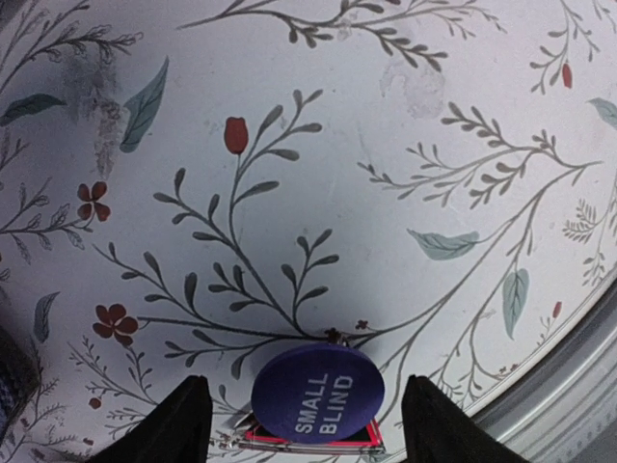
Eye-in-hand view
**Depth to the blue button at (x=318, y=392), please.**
Its depth is about 10.0 cm.

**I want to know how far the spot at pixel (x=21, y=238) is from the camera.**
I'd estimate 9.5 cm.

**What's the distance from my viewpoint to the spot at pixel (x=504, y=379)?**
12.7 cm from the camera.

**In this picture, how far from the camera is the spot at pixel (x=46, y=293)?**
10.1 cm, roughly.

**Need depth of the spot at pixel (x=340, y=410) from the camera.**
Its depth is about 10.3 cm.

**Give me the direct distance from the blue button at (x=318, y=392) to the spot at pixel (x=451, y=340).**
Approximately 5.8 cm.

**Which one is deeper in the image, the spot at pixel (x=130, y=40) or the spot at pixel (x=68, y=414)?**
It would be the spot at pixel (x=68, y=414).

